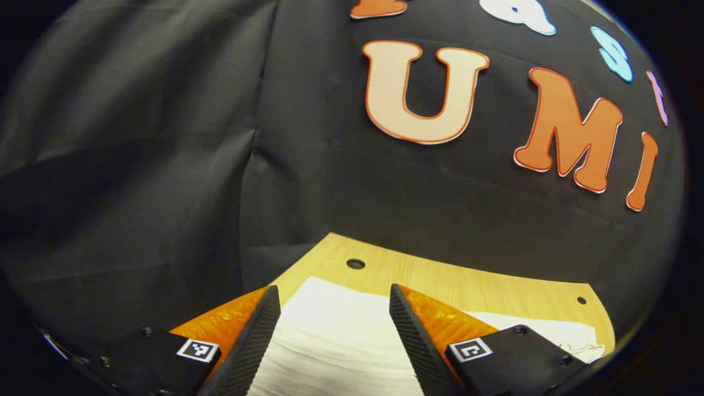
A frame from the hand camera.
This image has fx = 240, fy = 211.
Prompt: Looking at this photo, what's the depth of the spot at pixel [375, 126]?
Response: 63.3 cm

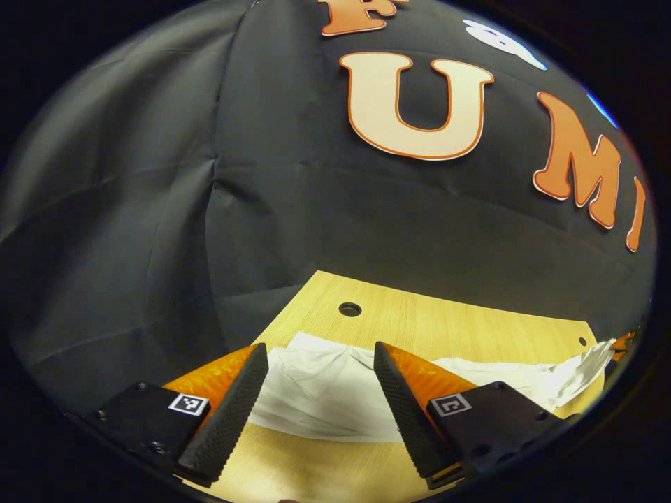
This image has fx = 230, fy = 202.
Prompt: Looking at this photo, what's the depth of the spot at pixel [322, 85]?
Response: 36.6 cm

